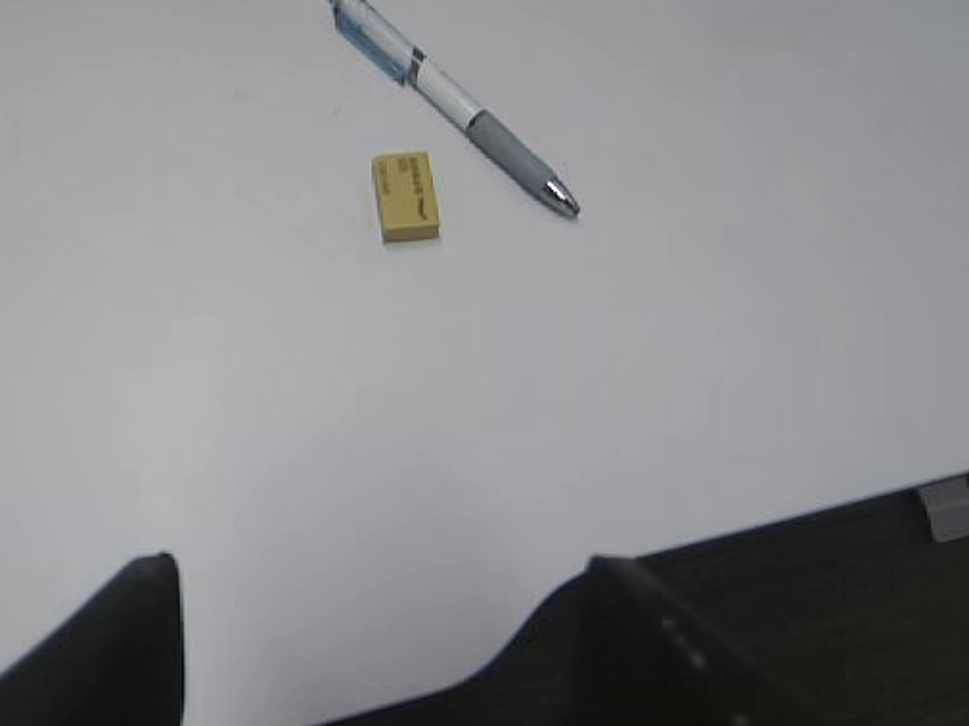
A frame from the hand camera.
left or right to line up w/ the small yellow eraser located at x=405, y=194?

right

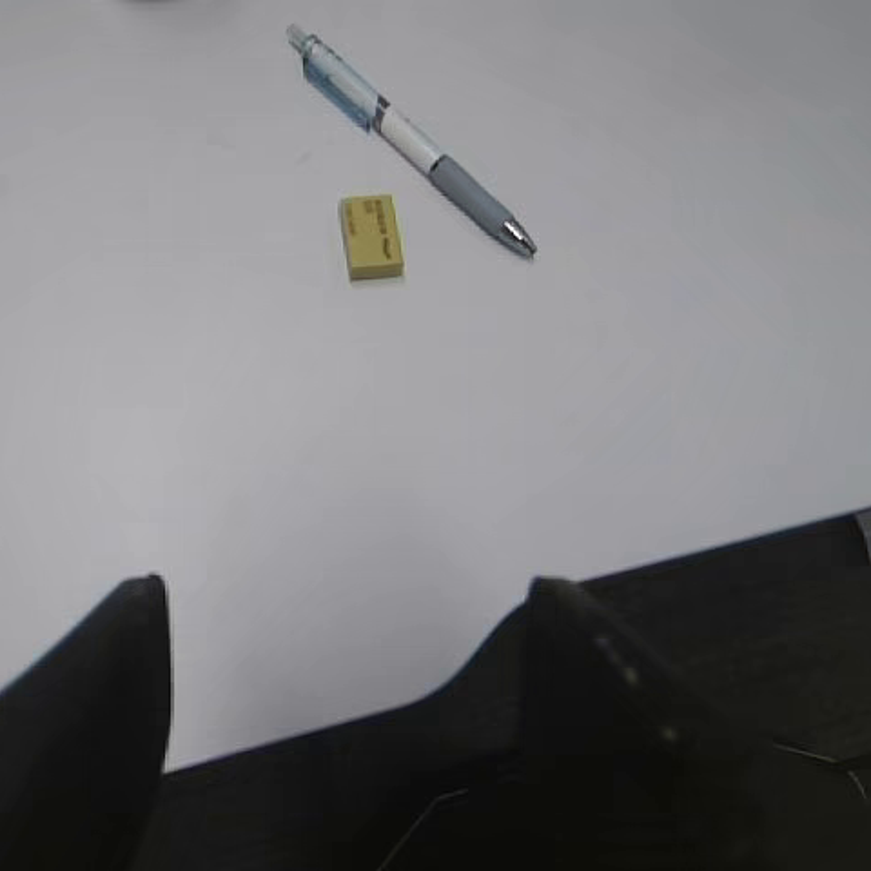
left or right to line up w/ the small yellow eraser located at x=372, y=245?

right

